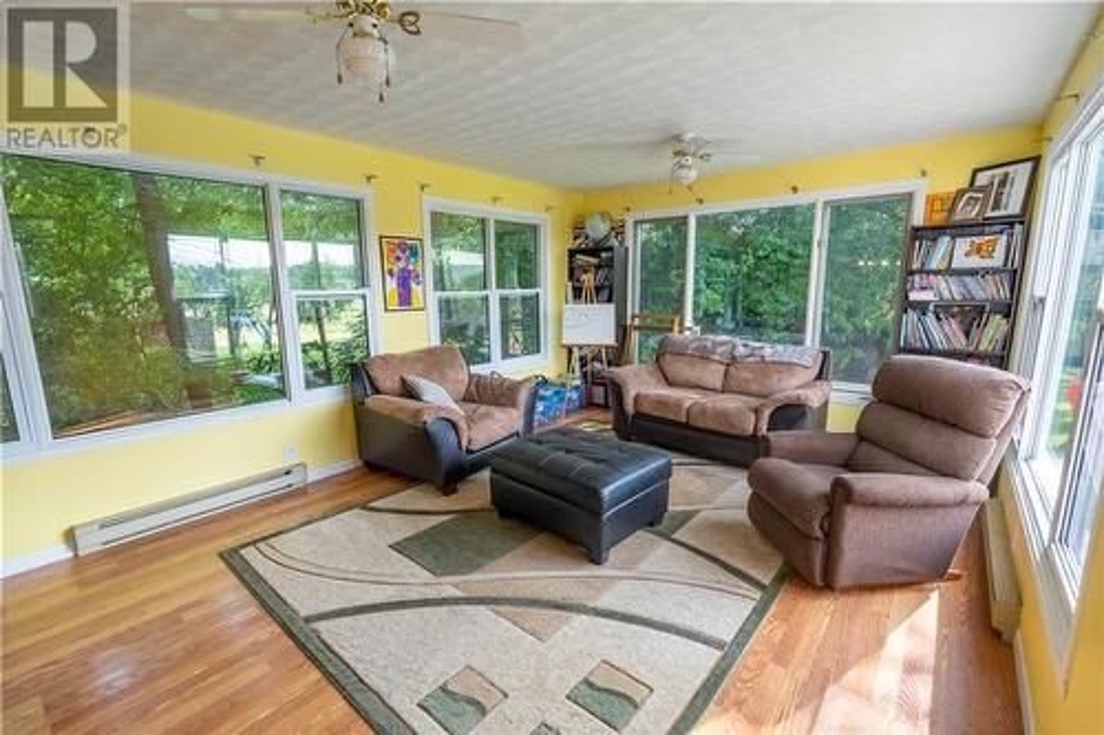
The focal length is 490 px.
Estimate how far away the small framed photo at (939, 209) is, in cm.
360.9
